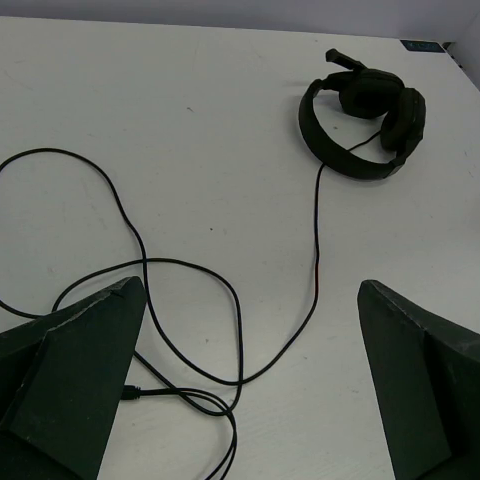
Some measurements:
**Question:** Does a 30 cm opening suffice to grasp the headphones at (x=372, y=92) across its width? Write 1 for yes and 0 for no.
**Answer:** 1

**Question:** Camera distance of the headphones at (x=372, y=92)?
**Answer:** about 21.5 in

